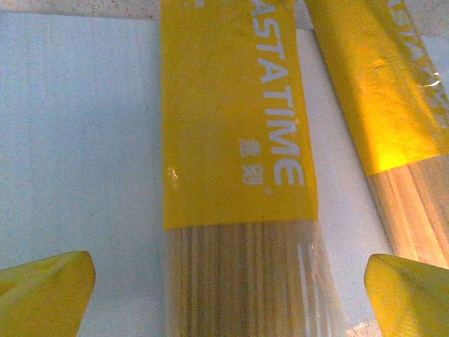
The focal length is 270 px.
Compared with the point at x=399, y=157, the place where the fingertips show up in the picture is lower.
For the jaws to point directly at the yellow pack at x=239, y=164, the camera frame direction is up.
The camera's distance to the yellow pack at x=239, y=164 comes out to 4.8 inches.
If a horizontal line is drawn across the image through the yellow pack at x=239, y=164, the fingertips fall below it.
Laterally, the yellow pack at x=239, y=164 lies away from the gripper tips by 0.2 inches right.
